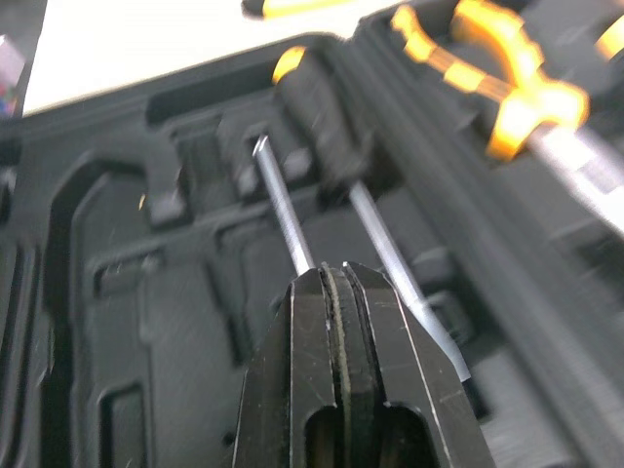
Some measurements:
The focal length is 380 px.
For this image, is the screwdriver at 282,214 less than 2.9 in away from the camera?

no

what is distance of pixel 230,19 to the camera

About 266 mm.

